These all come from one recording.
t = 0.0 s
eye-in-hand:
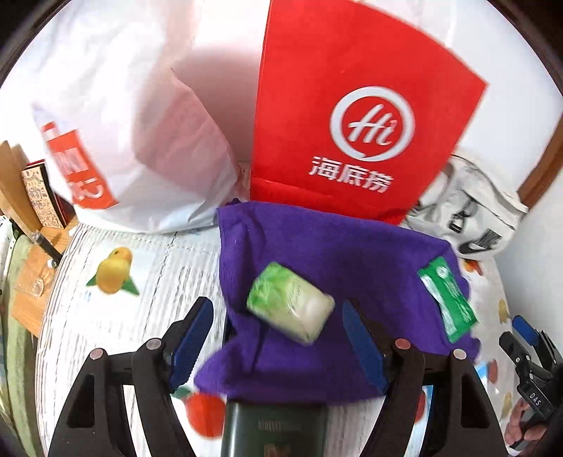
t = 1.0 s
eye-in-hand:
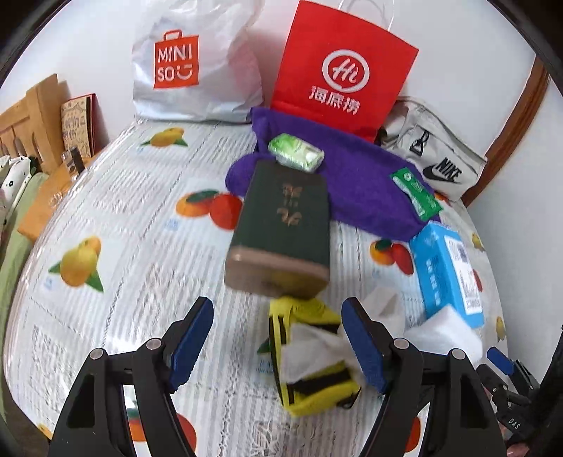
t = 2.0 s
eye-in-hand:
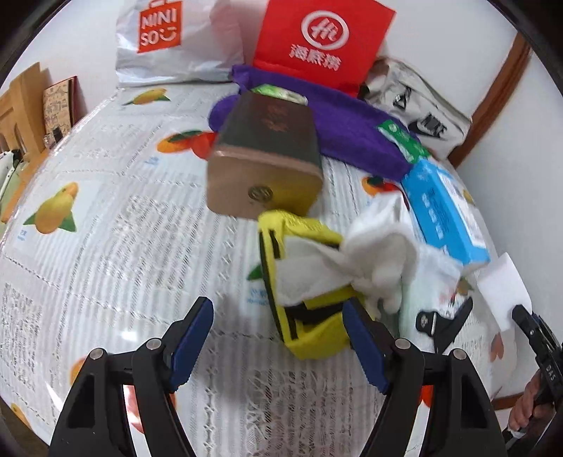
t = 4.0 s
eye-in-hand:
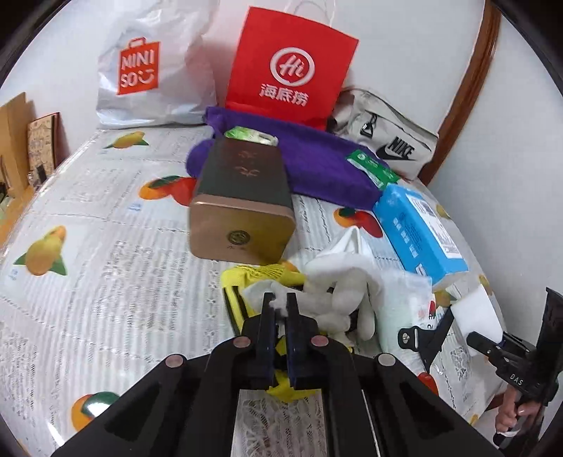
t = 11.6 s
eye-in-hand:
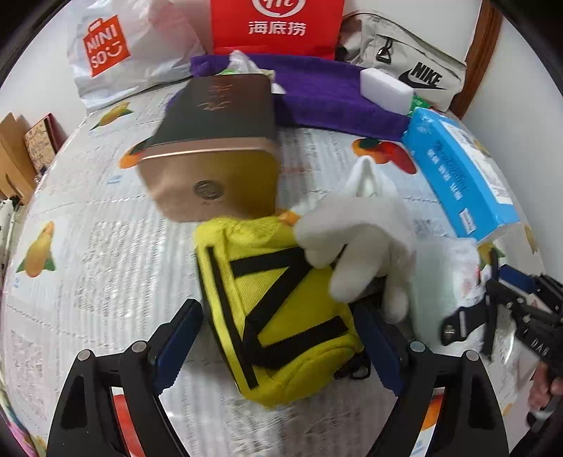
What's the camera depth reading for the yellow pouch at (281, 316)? 105 millimeters
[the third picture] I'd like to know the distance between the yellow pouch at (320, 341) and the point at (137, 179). 203 millimeters
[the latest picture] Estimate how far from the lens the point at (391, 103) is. 223 millimeters
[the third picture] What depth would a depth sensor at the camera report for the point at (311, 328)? 124 millimeters
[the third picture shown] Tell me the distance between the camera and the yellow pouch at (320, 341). 118 millimeters
